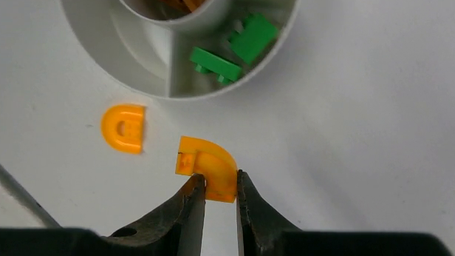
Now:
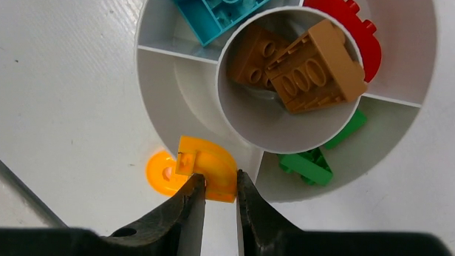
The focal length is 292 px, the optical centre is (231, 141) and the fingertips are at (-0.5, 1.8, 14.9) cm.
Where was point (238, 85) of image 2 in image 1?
out of view
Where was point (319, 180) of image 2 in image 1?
[228, 75]
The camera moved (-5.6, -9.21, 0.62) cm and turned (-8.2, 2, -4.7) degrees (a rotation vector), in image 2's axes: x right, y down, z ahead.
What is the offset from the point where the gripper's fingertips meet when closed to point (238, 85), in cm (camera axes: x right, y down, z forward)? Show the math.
Match in image 1: out of view, so can't triangulate
Depth by eye: about 17.9 cm
Right of the camera = (x - centre x) * depth / focal length = (238 - 231) * 17.9 / 292 = 0.4 cm
Down from the camera = (y - centre y) * depth / focal length = (85 - 141) * 17.9 / 292 = -3.4 cm
From the fingertips = (right, down, depth) - fingertips = (0.4, -3.4, 17.9) - (-0.5, 1.8, 14.9) = (0.9, -5.2, 3.0) cm
Between the fingers? no
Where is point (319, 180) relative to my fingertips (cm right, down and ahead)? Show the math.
Match in image 1: (228, 75)
Lens distortion: small
With the camera's turn undone = (228, 75) rotated by (8.2, -2, 4.7) degrees = (225, 29)
Shift in y = 29 - 180 = -151 px
Pixels from centre = 29 - 141 = -112 px
Depth = (focal length * move down - pixels from centre * move ahead) / shift = (292 * (-9.21) - (-112) * 0.62) / (-151) = (-2689.32 - (-69.44)) / (-151) = -2619.88 / (-151) = 17.4 cm
Right of the camera = (x - centre x) * depth / focal length = (319 - 231) * 17.4 / 292 = 5.2 cm
Down from the camera = (y - centre y) * depth / focal length = (180 - 141) * 17.4 / 292 = 2.3 cm
From the fingertips = (right, down, depth) - fingertips = (5.2, 2.3, 17.4) - (-0.5, 1.8, 14.9) = (5.7, 0.5, 2.5) cm
Between the fingers? no
